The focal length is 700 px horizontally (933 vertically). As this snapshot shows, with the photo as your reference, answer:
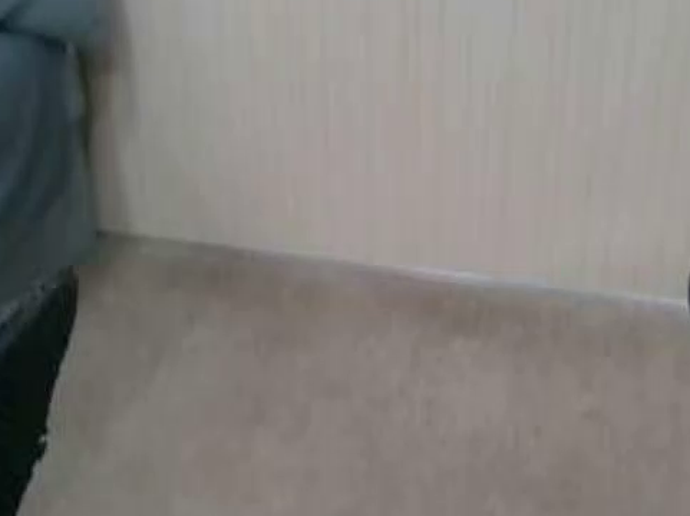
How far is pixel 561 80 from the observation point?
2.953ft

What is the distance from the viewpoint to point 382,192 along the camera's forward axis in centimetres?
102.7

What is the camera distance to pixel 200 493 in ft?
2.449

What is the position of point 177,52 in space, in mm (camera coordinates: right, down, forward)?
(-252, -231, 1050)

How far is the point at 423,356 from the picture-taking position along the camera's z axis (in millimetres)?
914

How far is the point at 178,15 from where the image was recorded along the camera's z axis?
3.379 ft

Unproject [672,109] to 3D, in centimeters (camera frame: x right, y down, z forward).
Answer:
(40.1, -13.6, 87.2)

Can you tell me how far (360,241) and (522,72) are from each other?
30.3 cm

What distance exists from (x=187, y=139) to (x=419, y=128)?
1.215 ft

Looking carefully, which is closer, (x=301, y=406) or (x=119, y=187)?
(x=301, y=406)

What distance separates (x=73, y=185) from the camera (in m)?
1.092

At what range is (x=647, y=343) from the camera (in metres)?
0.908

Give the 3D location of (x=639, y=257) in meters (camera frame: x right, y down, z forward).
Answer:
(0.393, 0.000, 0.948)

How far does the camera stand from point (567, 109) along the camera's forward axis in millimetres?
909

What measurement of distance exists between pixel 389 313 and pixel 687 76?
1.429 ft

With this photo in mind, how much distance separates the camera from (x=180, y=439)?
2.675ft

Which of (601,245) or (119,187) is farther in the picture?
(119,187)

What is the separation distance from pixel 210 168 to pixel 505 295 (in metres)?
0.475

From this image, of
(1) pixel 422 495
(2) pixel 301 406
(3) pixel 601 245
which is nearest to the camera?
(1) pixel 422 495

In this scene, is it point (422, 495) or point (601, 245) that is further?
point (601, 245)

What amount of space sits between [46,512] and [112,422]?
0.124 metres

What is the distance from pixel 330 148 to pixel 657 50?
1.437 ft

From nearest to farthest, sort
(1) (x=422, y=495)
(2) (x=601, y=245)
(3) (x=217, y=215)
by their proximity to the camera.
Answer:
(1) (x=422, y=495), (2) (x=601, y=245), (3) (x=217, y=215)
